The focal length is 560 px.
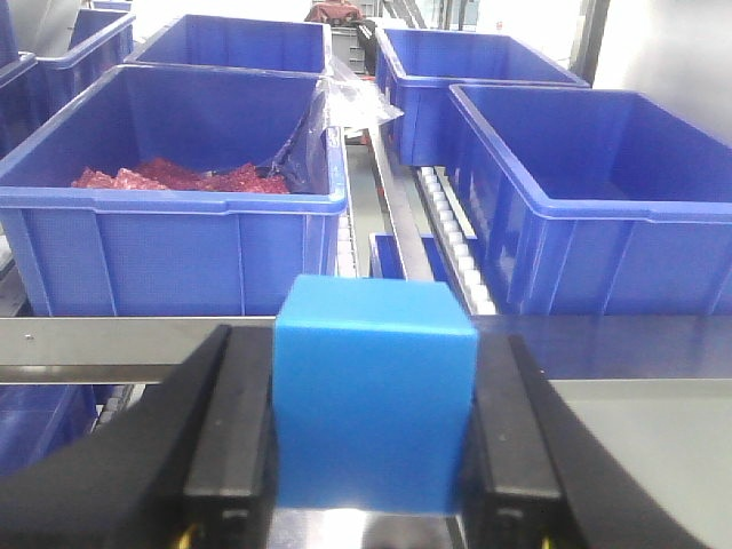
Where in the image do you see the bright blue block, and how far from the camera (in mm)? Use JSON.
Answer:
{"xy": [375, 395], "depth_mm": 95}

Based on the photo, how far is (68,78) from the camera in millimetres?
949

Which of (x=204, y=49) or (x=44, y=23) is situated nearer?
(x=44, y=23)

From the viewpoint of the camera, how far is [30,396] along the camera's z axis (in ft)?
3.74

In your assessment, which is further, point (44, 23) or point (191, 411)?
point (44, 23)

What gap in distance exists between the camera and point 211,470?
79 millimetres

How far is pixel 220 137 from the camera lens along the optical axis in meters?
0.97

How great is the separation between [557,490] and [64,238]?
0.57 meters

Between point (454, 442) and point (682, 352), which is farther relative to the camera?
point (682, 352)

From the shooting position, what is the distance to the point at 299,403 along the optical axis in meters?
0.10

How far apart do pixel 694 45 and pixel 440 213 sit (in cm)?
57.6

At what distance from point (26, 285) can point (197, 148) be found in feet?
1.45

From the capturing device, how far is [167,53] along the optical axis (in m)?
1.14

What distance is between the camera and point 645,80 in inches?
45.56

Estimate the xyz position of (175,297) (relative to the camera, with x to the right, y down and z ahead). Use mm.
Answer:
(-192, 52, 609)

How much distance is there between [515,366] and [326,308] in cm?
3.7

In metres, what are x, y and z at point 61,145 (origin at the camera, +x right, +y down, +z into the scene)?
(-0.348, -0.124, 0.677)

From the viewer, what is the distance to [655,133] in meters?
0.93
